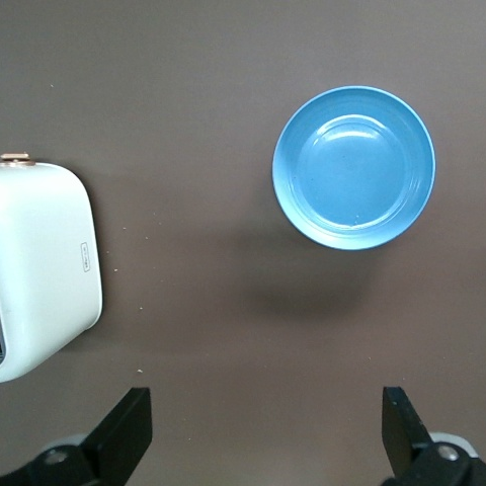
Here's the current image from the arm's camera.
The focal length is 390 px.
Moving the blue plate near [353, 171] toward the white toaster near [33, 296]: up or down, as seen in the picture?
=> Down
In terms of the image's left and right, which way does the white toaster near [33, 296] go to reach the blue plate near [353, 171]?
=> Right
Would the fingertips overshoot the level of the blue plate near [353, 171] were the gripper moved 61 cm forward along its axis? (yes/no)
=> Yes
